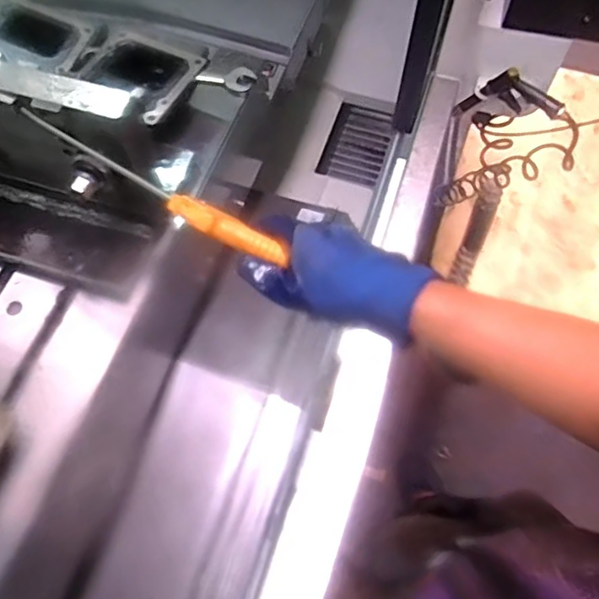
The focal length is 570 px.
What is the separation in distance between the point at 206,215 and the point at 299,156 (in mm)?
1268

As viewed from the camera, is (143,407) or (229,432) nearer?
(143,407)

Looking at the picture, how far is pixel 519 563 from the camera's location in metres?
0.351

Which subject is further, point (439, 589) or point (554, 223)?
point (554, 223)

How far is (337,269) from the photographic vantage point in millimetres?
413

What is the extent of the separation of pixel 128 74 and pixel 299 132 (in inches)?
31.33

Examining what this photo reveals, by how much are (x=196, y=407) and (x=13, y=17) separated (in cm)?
71.6

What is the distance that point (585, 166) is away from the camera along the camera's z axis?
2.124 metres

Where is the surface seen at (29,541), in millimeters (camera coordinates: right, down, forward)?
(-352, 312, 744)

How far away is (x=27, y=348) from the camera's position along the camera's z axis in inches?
29.70

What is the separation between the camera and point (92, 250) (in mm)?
769

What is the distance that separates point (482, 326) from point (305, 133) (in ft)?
4.567

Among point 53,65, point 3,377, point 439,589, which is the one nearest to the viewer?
point 439,589

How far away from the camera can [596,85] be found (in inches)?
93.18

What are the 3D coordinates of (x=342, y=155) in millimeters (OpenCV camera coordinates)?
(145, -500, 1979)

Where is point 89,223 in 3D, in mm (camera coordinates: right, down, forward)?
(-296, -107, 796)

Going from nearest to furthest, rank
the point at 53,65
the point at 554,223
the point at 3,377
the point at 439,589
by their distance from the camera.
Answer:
1. the point at 439,589
2. the point at 3,377
3. the point at 53,65
4. the point at 554,223

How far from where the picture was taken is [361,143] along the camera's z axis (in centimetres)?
197.4

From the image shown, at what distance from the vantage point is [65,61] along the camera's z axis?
88.8cm

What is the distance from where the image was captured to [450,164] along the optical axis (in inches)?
84.82

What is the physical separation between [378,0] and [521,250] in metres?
0.943

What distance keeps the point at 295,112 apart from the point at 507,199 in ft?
2.837

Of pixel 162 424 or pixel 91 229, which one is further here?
pixel 162 424
